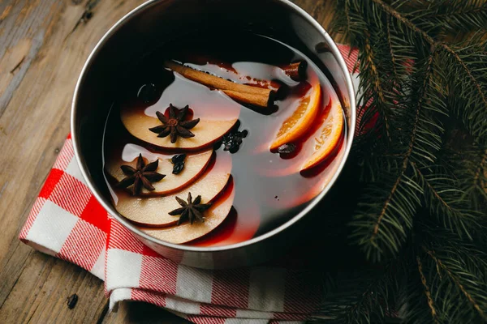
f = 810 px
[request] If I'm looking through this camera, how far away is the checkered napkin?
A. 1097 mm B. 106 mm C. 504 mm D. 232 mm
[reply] C
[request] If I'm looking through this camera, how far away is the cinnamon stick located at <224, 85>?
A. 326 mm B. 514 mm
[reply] B
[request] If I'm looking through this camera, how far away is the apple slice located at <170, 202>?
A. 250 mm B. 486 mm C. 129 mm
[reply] B
